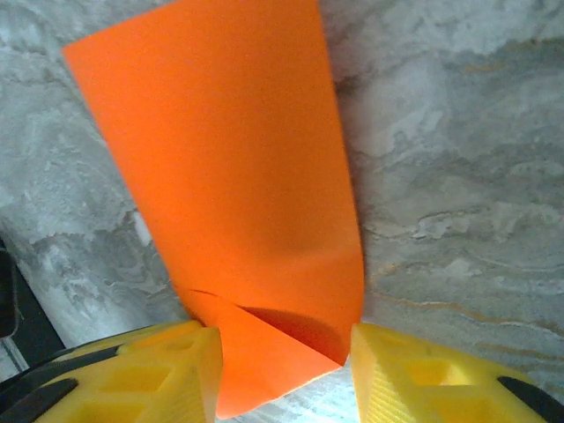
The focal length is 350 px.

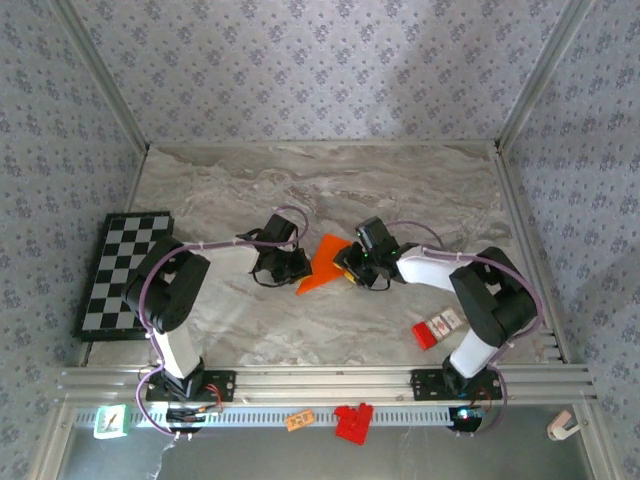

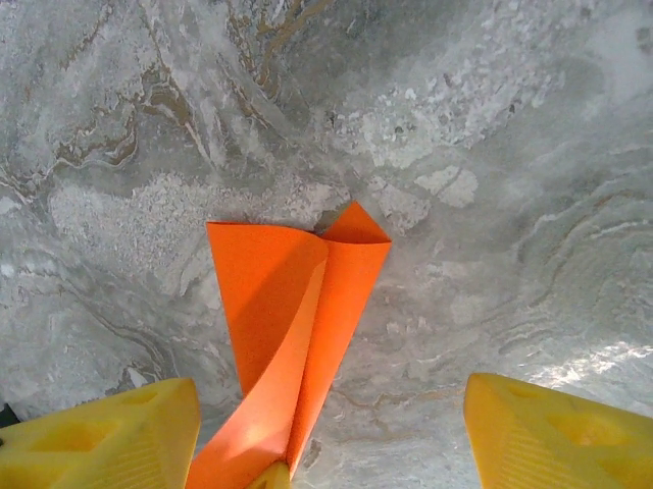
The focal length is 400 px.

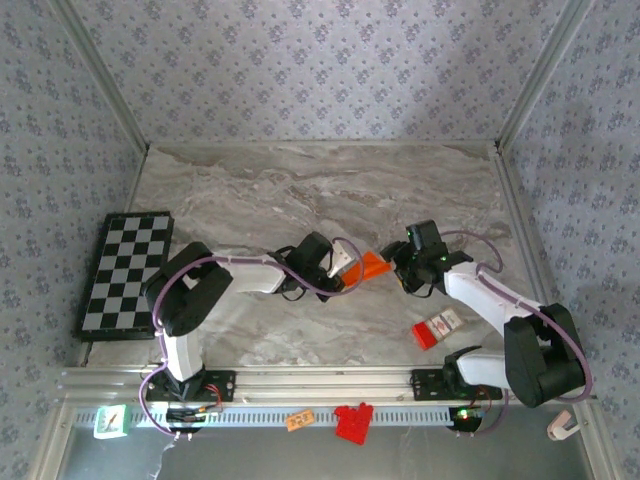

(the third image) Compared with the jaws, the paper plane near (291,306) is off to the left.
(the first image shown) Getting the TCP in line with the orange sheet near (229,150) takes 1.7cm left and 4.5cm up.
